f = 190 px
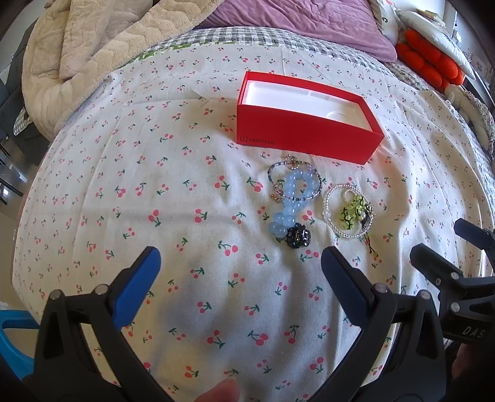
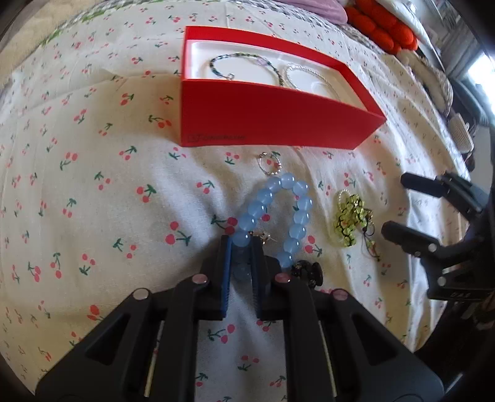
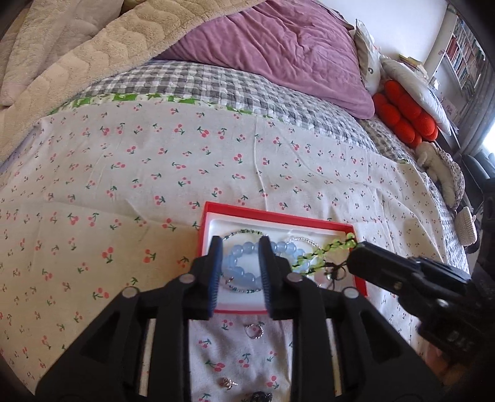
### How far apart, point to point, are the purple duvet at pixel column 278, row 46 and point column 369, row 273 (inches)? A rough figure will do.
~23 inches

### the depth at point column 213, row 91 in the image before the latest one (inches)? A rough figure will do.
~3 inches

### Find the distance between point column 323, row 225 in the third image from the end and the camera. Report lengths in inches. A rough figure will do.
~7 inches

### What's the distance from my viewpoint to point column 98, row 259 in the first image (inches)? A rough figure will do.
~6 inches

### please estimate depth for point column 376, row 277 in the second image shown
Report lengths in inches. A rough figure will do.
~5 inches

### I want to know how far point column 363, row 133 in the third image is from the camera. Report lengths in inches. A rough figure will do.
~17 inches

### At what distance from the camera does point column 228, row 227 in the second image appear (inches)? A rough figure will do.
~4 inches

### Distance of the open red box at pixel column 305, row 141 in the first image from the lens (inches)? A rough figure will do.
~8 inches

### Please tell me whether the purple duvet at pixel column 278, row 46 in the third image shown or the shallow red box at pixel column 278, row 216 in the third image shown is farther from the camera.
the purple duvet

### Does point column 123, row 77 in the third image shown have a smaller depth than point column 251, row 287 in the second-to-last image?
nope

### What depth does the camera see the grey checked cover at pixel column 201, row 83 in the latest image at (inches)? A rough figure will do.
~12 inches

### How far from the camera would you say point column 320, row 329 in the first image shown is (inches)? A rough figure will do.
~5 inches

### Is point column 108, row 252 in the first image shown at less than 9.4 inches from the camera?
yep

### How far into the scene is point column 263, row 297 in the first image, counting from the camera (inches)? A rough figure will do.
~6 inches

